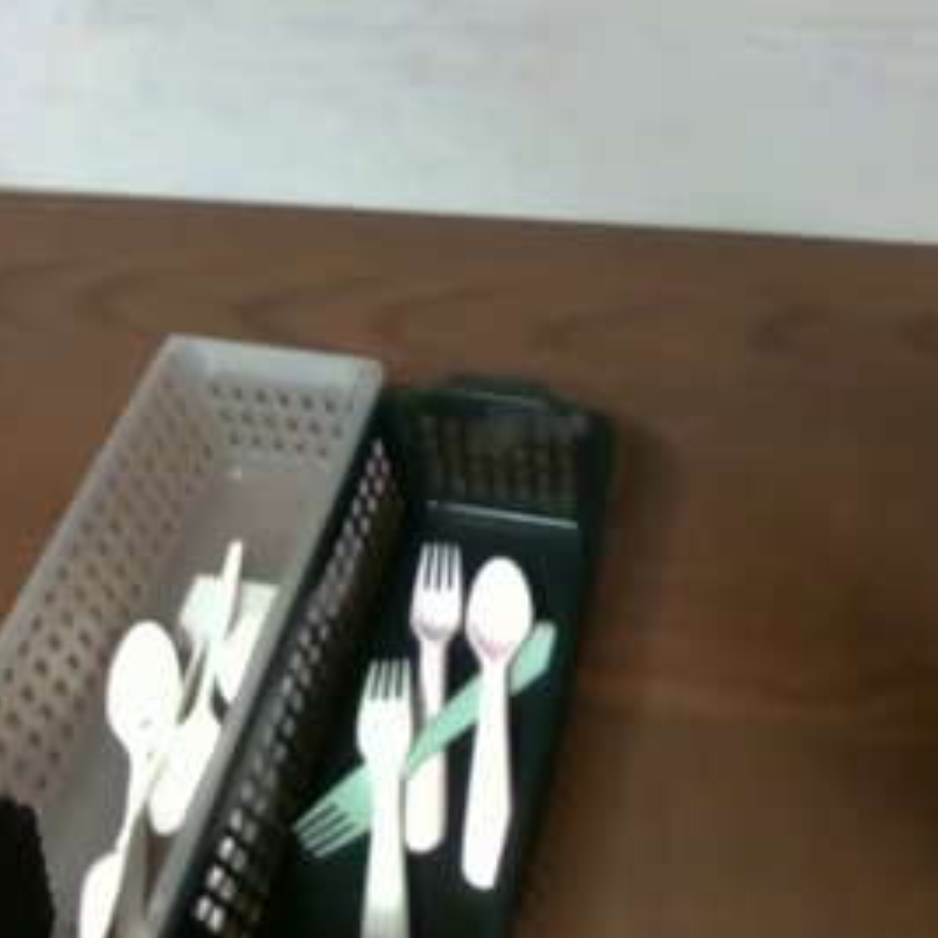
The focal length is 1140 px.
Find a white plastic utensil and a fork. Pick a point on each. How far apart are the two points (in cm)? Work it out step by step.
White plastic utensil: at (502, 593), depth ≈ 57.0 cm
Fork: at (386, 698), depth ≈ 54.6 cm
Offset in the image plane ≈ 7.2 cm
Depth offset = 57.0 - 54.6 = 2.4 cm
Total distance = √(offset in the image plane² + depth offset²) = √(7.2² + 2.4²) = 7.6 cm
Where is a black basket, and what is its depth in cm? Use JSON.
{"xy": [481, 467], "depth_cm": 60.5}
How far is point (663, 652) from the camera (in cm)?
57.7
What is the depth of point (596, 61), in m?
0.672
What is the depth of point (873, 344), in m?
0.693
